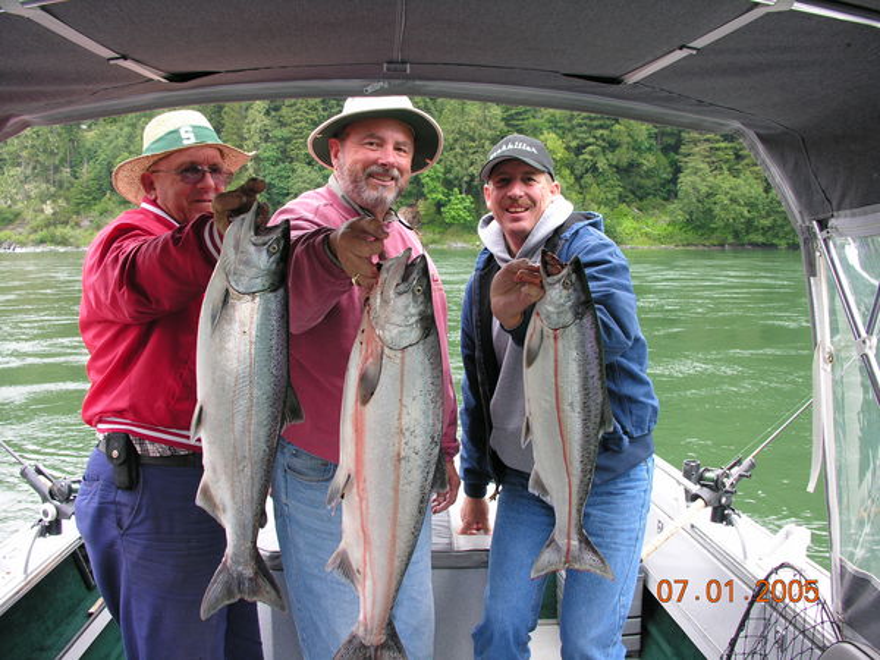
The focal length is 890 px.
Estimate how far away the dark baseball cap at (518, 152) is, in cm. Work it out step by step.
Edge pixels: (480, 172), (554, 168)
Physical span: about 17.8 cm
Span in the image = sqrt((554 - 480)^2 + (172 - 168)^2) = 74 px
Depth = focal length * physical span / span in the image = 890 * 17.8 / 74 = 214.1 cm
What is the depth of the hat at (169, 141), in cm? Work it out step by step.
Edge pixels: (120, 196), (253, 152)
Physical span: about 33.0 cm
Span in the image = sqrt((253 - 120)^2 + (196 - 152)^2) = 140 px
Depth = focal length * physical span / span in the image = 890 * 33.0 / 140 = 209.8 cm
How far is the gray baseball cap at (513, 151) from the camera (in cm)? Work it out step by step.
Edge pixels: (480, 172), (554, 168)
Physical span: about 17.9 cm
Span in the image = sqrt((554 - 480)^2 + (172 - 168)^2) = 74 px
Depth = focal length * physical span / span in the image = 890 * 17.9 / 74 = 215.3 cm
